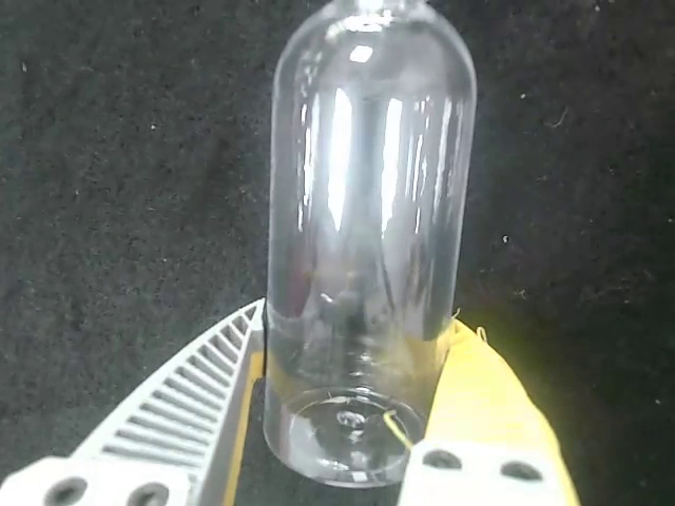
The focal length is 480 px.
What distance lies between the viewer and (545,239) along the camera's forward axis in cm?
13.1

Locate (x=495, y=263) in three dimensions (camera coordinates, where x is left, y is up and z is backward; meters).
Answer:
(-0.047, -0.004, -0.133)

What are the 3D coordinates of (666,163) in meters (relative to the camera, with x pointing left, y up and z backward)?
(-0.090, 0.022, -0.127)

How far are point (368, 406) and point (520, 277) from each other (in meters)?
0.057

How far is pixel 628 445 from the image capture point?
128mm

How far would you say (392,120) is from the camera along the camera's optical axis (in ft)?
0.326

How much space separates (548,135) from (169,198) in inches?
4.37

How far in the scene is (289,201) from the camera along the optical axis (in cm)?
11.1

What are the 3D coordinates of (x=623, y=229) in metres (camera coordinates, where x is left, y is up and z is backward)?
(-0.080, 0.005, -0.128)

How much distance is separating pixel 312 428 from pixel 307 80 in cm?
7.8

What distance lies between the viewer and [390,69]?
0.098 meters

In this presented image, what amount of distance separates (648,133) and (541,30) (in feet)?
0.130

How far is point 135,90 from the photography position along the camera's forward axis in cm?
14.9

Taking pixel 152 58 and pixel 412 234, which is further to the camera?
pixel 152 58

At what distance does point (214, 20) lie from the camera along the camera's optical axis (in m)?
0.145

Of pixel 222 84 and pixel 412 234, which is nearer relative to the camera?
pixel 412 234

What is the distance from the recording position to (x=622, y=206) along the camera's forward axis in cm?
12.8

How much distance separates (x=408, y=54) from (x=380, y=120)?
15 mm

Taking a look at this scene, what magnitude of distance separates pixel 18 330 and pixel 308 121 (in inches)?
4.78

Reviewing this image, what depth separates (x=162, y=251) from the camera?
0.486ft
